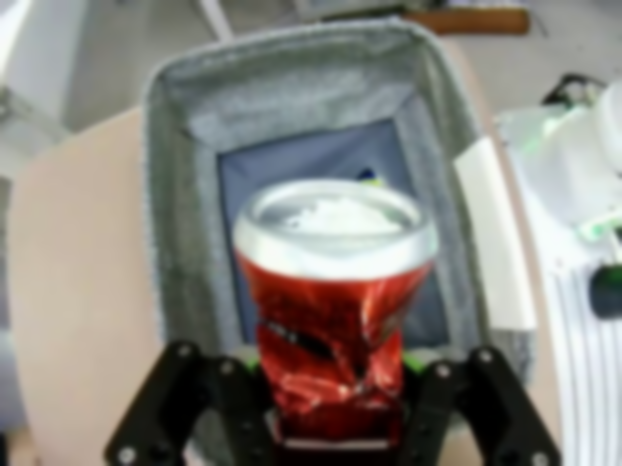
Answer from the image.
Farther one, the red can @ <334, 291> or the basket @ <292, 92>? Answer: The basket is the farther one.
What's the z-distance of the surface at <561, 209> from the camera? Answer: Estimated at 37.0 centimeters.
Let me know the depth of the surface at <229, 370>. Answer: About 10.3 centimeters.
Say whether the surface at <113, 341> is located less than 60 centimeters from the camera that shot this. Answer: Yes
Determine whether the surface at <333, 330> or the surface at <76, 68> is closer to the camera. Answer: Should be the surface at <333, 330>.
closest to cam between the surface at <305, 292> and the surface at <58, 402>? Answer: It's the surface at <305, 292>.
